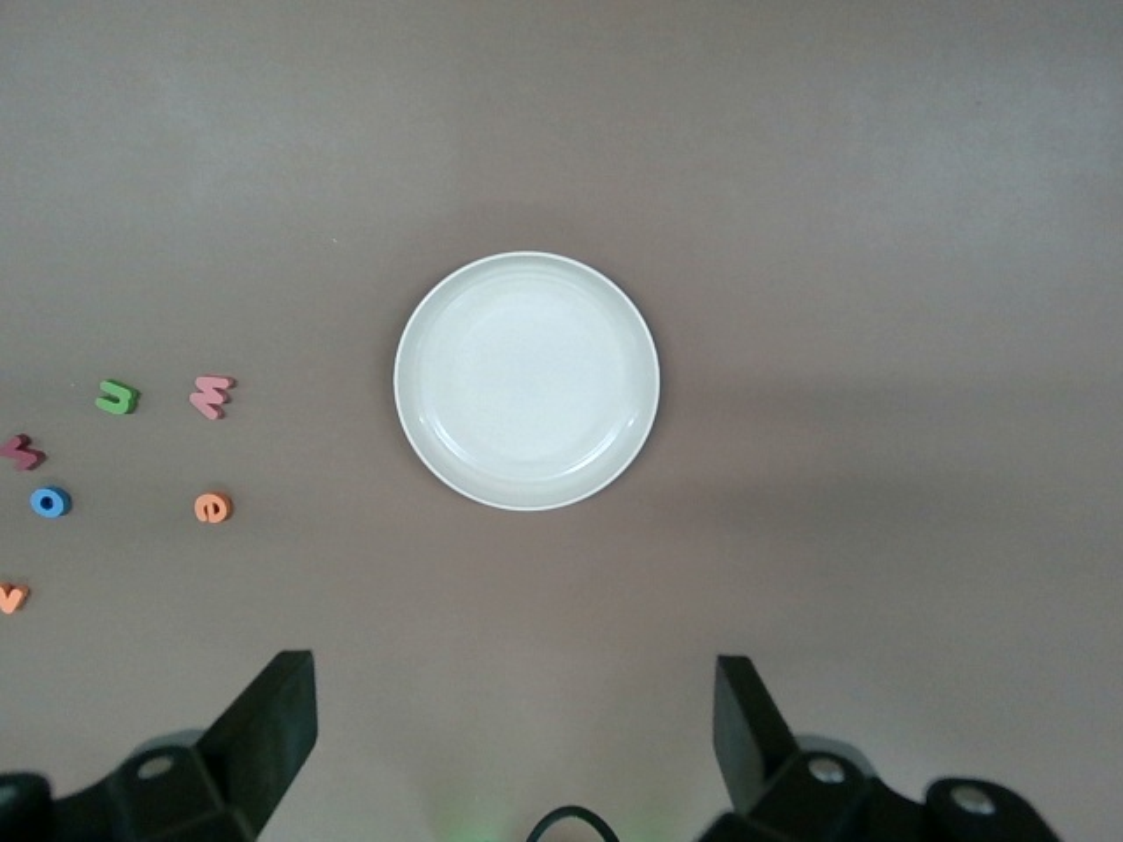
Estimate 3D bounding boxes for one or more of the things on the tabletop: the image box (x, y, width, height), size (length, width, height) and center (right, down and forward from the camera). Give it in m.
- white plate: [395, 253, 265, 257]; [0.194, 0.193, 0.020]; [-0.026, -0.028, 0.526] m

